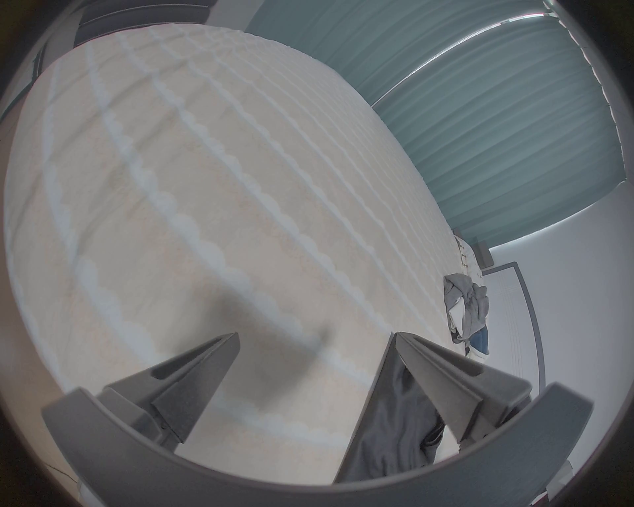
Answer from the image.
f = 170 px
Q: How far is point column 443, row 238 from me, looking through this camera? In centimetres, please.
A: 74 centimetres.
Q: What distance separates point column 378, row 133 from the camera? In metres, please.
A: 0.61 metres.
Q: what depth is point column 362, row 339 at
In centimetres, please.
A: 19 centimetres.
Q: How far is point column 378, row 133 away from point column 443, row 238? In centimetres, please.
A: 59 centimetres.
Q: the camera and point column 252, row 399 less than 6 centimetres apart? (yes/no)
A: No.
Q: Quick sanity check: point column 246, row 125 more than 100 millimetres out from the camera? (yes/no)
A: Yes.
